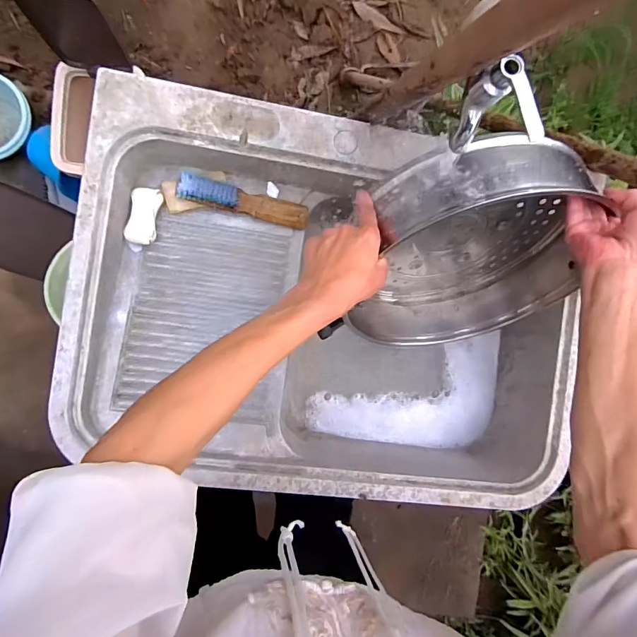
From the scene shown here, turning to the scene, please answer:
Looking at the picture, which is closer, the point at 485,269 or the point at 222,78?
the point at 485,269

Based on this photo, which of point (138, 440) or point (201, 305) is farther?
point (201, 305)

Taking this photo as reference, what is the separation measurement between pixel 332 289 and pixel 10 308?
4.691 feet

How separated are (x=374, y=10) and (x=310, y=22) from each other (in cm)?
26.1

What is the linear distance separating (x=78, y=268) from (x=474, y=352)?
712 mm

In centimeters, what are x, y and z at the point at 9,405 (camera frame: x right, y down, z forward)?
(-103.7, 29.0, 132.4)

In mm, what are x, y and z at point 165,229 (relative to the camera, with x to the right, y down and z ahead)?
(-249, -145, 643)

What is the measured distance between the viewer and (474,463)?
2.446 ft

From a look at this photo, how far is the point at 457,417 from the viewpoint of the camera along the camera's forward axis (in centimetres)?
79.6

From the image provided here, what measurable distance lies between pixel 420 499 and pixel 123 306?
55.5 centimetres

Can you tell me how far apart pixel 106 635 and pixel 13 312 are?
1.498 meters

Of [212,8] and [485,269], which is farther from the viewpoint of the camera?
[212,8]

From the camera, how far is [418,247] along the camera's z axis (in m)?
0.613

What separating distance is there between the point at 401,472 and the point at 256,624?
0.425 meters

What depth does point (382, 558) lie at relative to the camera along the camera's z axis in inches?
52.71

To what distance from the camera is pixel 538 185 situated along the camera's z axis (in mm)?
398

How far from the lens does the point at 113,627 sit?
0.194 m

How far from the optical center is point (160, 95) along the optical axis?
0.561m

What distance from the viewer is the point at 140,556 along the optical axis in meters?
0.213

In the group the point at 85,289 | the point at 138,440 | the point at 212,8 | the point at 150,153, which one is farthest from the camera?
the point at 212,8

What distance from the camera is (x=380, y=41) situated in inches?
60.13

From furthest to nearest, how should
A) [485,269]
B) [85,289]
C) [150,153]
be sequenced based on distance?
[485,269], [150,153], [85,289]

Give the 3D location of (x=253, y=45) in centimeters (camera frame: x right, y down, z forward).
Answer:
(-24.0, -101.4, 146.5)
